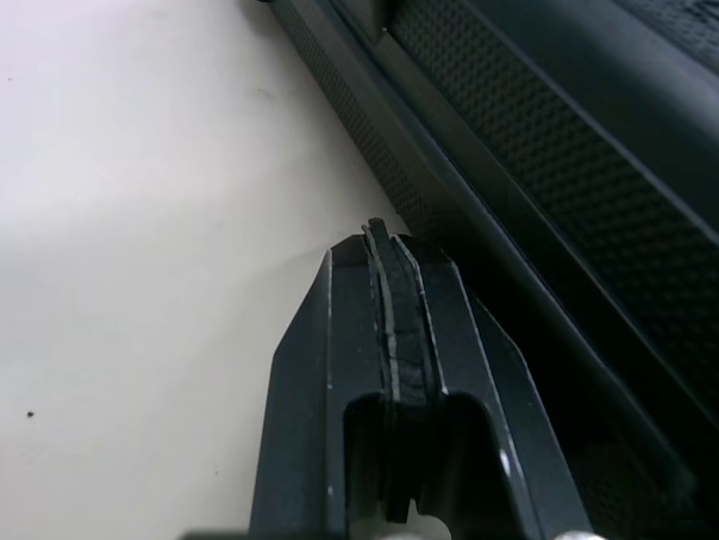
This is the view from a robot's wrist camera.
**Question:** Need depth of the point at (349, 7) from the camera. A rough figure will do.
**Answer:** 98 mm

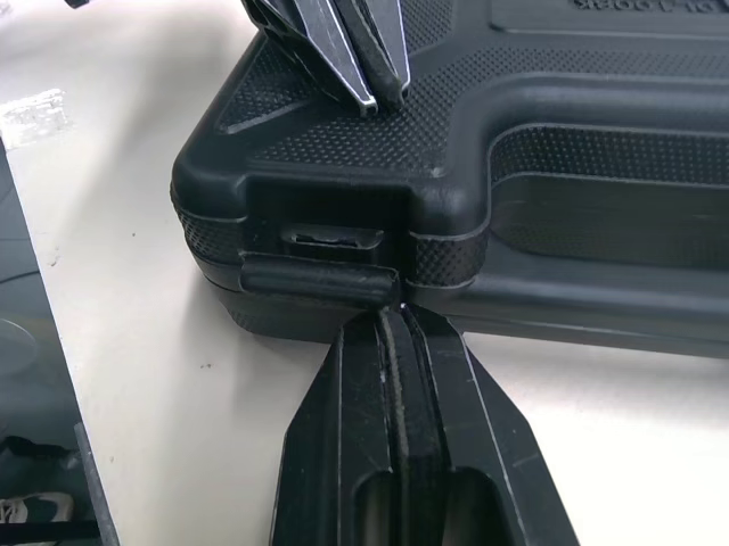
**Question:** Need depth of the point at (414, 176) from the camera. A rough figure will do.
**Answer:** 87 mm

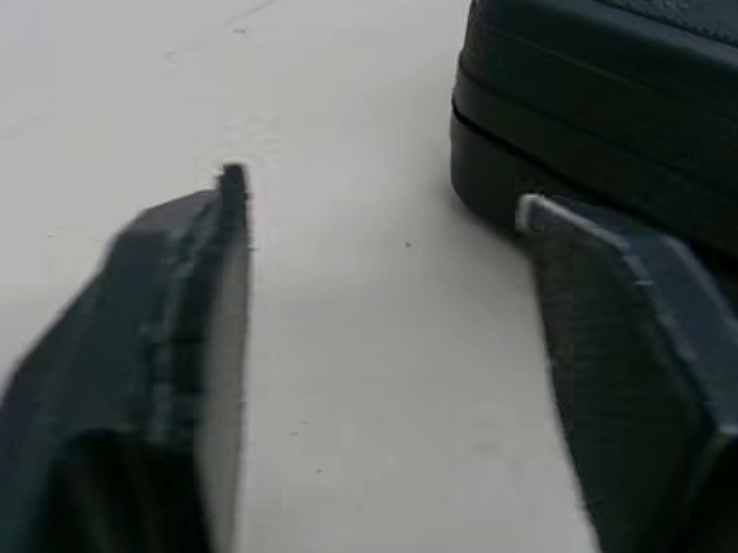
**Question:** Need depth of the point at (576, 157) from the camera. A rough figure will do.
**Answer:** 147 mm

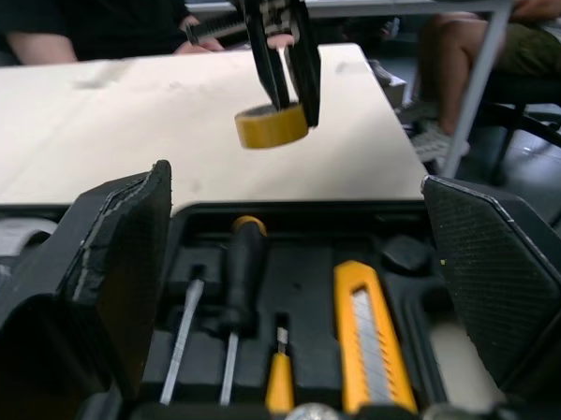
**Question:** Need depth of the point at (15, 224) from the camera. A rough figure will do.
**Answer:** 270 mm

